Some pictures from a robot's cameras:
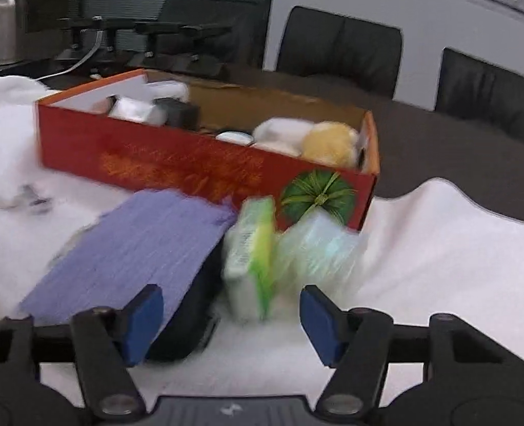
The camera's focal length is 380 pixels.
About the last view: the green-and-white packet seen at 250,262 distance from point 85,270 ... 9.2 cm
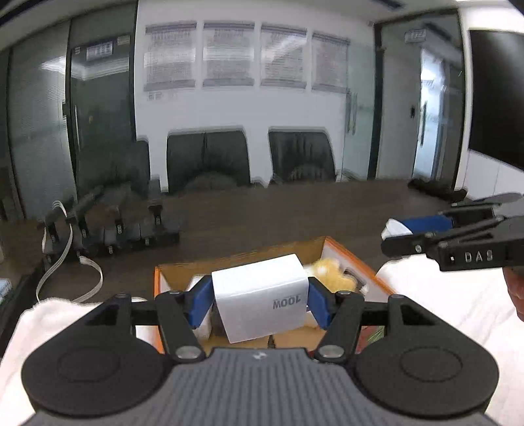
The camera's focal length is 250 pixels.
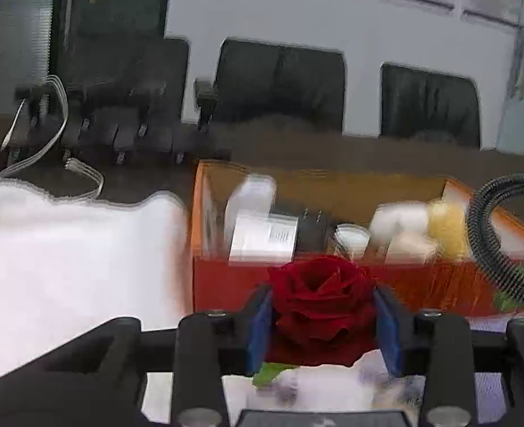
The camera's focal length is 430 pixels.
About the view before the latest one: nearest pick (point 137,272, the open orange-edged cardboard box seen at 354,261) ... the open orange-edged cardboard box seen at 354,261
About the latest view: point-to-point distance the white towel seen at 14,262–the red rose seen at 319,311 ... 34.3 cm
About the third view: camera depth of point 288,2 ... 261.1 cm
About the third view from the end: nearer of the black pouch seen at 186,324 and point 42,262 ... the black pouch seen at 186,324
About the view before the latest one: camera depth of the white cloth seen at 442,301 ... 35.6 cm
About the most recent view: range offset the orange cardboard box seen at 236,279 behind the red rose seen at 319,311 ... 15.8 cm
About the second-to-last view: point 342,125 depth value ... 293.2 cm
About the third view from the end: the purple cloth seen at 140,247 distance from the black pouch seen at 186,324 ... 5.7 cm
